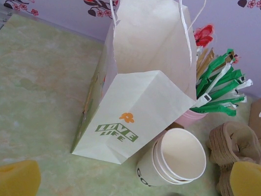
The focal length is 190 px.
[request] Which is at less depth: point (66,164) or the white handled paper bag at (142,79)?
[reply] The white handled paper bag at (142,79) is closer.
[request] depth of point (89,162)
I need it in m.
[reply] Estimated at 0.395m.
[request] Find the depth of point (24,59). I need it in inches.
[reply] It's 18.5in away.
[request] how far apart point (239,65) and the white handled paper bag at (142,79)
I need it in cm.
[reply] Looks like 58.5cm.
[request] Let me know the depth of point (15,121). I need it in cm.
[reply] That's 38.7cm.
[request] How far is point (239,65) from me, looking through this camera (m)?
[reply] Point (239,65) sits about 0.665m away.
